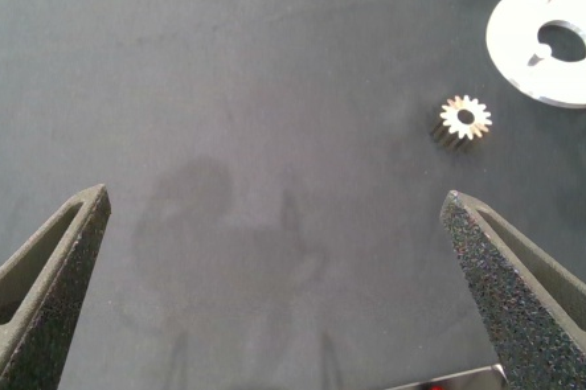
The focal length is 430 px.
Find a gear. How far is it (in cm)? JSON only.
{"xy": [466, 119], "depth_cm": 36.6}
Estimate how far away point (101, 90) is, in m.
0.396
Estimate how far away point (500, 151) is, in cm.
37.6
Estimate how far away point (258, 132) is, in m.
0.383
